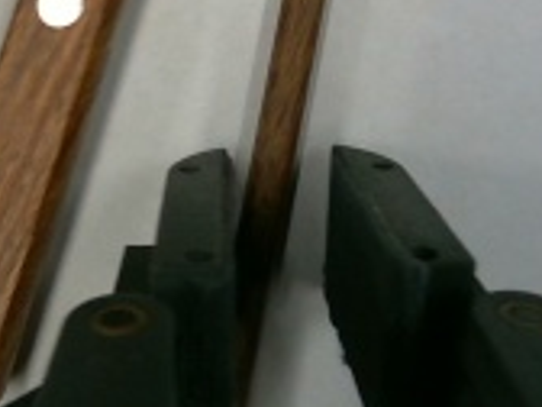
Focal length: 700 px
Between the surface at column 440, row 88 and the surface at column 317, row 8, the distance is 0.9 inches.
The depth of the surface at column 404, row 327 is 2.8 inches.
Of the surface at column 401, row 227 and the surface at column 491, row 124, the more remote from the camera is the surface at column 491, row 124.
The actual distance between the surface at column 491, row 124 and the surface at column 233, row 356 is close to 2.4 inches.
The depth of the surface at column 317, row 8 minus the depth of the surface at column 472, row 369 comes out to 1.4 inches.
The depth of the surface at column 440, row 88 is 4.3 inches.
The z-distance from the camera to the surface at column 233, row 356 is 2.9 inches.
